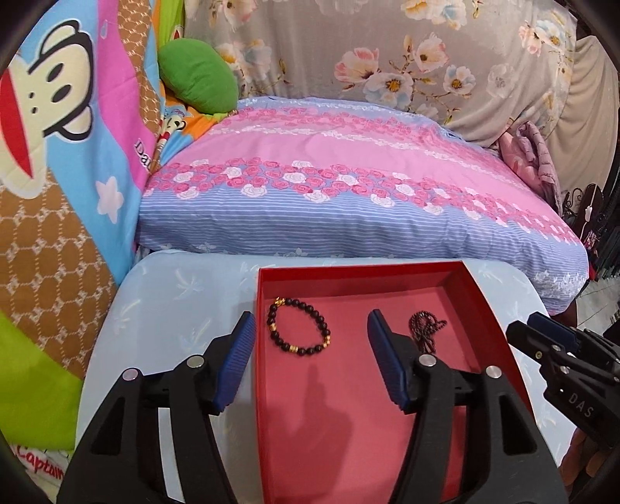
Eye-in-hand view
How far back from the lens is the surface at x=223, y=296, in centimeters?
25.2 centimeters

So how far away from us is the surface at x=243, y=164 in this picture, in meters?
0.397 meters

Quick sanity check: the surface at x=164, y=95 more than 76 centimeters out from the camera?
no

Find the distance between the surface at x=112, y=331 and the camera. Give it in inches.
7.6 inches

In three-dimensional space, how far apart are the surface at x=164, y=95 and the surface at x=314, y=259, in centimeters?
60.1 centimeters

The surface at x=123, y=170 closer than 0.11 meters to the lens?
no

